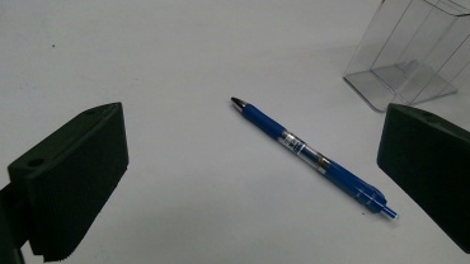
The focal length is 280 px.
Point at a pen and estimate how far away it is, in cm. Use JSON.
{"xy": [365, 192], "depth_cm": 19.3}
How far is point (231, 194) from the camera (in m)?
0.19
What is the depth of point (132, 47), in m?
0.28
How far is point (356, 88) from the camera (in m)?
0.28
